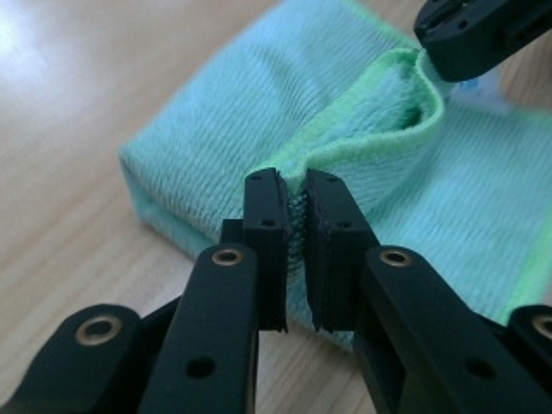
Depth estimate for the spot at pixel [223, 104], please. Use a full sentence. -> The depth of the spot at pixel [223, 104] is 0.122 m.
So how far away from us is the spot at pixel [269, 380] in this picture? Use a full sentence. -> The spot at pixel [269, 380] lies at roughly 0.112 m from the camera.
Give the depth of the spot at pixel [2, 21] relative to the camera. Use a full sentence. -> The range from the camera to the spot at pixel [2, 21] is 0.213 m.
Depth of the spot at pixel [142, 62] from the viewer? Use a full sentence. -> The spot at pixel [142, 62] is at a depth of 0.190 m.
